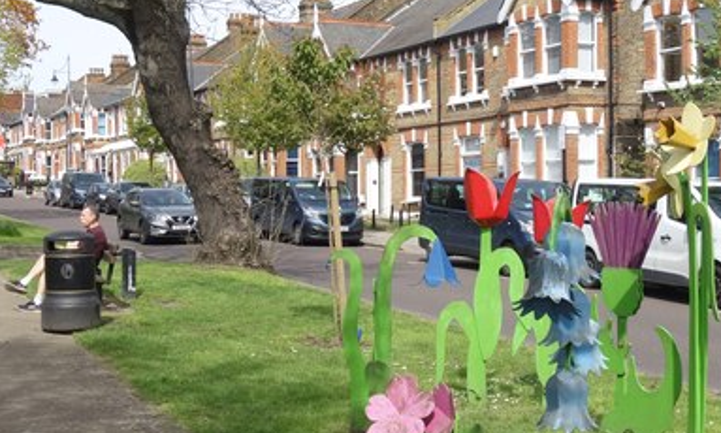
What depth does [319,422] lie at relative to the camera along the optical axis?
835cm

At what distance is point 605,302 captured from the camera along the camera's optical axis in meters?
7.37

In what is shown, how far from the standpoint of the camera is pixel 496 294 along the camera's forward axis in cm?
766

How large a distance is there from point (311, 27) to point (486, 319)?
47.4 metres

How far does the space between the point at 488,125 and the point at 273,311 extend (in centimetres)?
2312

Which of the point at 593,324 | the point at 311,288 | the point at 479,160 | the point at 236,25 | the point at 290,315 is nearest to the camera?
the point at 593,324

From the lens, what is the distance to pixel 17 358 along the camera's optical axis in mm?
11082

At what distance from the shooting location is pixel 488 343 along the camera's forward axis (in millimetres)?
7932

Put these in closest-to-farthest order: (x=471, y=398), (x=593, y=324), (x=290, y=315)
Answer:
1. (x=593, y=324)
2. (x=471, y=398)
3. (x=290, y=315)

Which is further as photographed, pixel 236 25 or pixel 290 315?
pixel 236 25

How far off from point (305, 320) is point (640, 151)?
18451 mm

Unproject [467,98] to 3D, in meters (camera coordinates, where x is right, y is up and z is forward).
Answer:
(3.52, 3.85, 38.39)

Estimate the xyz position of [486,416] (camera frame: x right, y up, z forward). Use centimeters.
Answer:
(94, -149, 873)

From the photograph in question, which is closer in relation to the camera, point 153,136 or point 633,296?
point 633,296

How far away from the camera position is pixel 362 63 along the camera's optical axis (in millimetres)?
46311

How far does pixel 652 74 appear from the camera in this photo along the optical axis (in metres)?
30.6

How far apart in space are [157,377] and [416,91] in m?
32.9

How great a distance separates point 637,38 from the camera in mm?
31313

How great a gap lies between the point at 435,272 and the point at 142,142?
54126 millimetres

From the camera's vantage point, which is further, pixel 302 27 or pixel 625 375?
pixel 302 27

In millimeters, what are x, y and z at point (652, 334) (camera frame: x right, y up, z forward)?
(3515, -1417, 14077)

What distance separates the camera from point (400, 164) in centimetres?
4336

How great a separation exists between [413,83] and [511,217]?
21.4 meters
